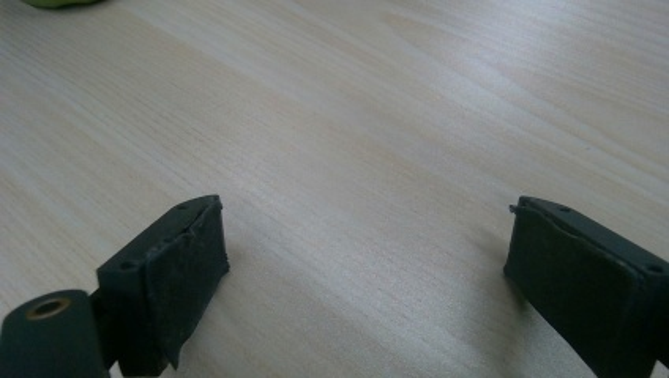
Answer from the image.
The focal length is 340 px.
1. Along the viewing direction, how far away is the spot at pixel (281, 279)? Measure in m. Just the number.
0.102
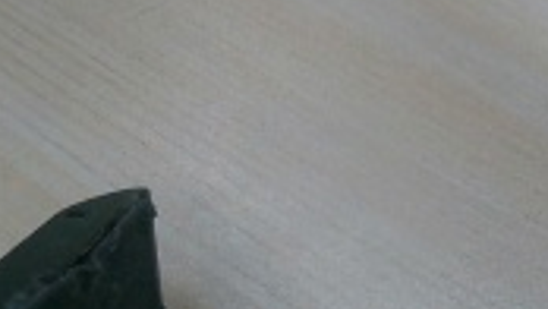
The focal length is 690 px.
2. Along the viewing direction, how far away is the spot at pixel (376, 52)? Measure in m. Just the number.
0.128
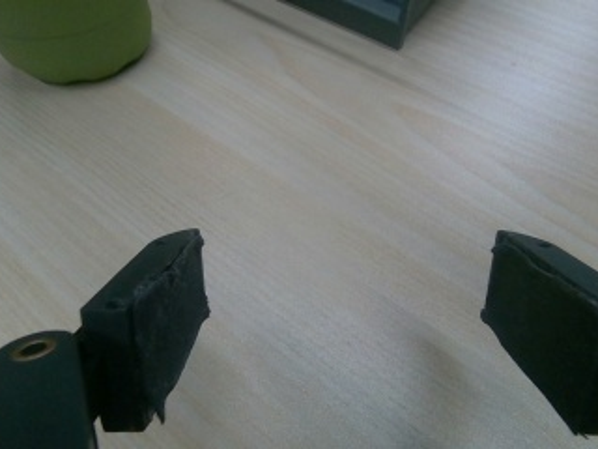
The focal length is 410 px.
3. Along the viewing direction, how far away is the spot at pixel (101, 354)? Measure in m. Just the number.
0.063
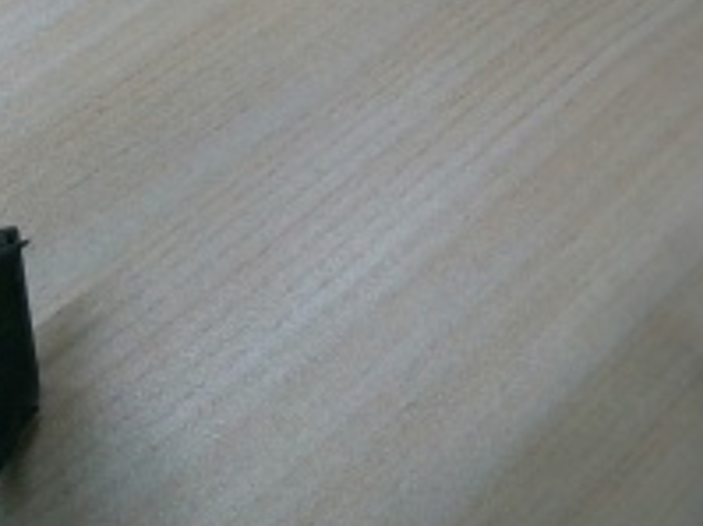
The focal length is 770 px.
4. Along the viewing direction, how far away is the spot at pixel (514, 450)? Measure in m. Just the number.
0.100
